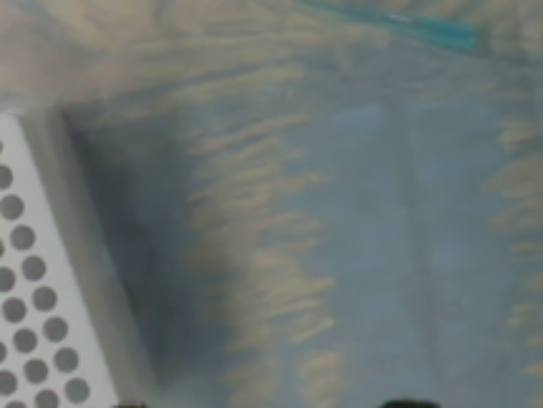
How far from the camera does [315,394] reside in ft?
1.42

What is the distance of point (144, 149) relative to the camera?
429mm

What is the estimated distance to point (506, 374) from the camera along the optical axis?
0.43 meters

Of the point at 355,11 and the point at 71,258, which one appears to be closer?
the point at 71,258

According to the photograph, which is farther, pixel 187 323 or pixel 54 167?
pixel 187 323

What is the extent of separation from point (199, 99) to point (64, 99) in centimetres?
5.1

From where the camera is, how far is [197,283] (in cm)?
43.2

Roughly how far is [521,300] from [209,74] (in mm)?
145

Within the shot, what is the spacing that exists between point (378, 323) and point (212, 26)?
0.421 ft

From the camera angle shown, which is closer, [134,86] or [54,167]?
[54,167]

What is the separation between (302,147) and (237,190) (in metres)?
0.03

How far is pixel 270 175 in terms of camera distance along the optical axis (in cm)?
42.9

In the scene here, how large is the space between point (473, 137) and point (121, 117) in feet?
0.44

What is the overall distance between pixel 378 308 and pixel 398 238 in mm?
28

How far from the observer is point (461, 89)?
1.398ft

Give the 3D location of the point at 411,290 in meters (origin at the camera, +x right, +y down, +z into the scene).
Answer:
(0.053, 0.032, 0.431)

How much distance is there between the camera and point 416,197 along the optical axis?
16.90 inches

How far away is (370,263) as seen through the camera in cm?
43.1

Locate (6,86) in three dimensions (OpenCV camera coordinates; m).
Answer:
(-0.100, -0.044, 0.428)

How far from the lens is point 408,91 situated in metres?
0.43

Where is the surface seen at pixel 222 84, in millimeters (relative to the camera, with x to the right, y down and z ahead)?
(-19, -45, 427)
